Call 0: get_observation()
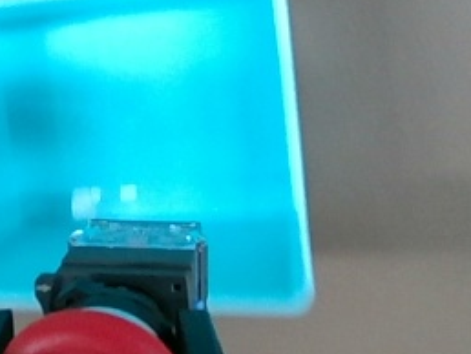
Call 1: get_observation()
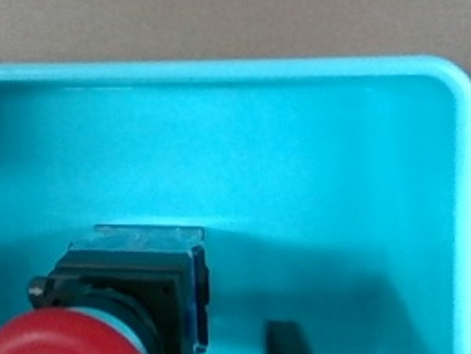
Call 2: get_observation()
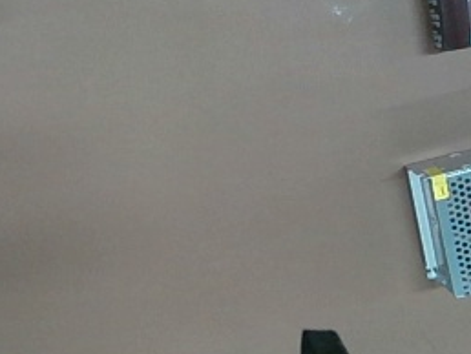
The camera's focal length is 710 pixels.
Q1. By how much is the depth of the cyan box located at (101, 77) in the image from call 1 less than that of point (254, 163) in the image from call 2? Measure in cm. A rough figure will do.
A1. 43

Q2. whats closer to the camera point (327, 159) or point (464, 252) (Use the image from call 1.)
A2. point (464, 252)

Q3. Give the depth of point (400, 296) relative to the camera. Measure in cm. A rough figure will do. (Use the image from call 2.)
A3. 61

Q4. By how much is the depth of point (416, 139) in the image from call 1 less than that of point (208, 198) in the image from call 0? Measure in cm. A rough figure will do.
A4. 14

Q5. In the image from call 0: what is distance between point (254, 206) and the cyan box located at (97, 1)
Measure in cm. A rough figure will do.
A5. 11

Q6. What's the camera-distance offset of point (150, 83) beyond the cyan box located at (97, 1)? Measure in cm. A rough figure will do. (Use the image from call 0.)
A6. 5

